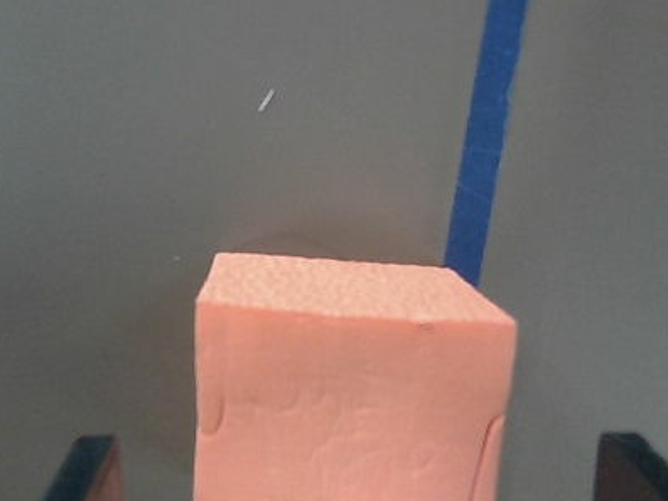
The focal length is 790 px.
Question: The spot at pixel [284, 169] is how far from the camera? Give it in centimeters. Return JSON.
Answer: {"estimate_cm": 20}

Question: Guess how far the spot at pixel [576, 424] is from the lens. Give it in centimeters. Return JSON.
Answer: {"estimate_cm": 21}

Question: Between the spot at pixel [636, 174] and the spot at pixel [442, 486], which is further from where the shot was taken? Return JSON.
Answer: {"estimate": "spot at pixel [636, 174]"}

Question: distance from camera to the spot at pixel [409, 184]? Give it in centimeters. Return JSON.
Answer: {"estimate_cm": 20}

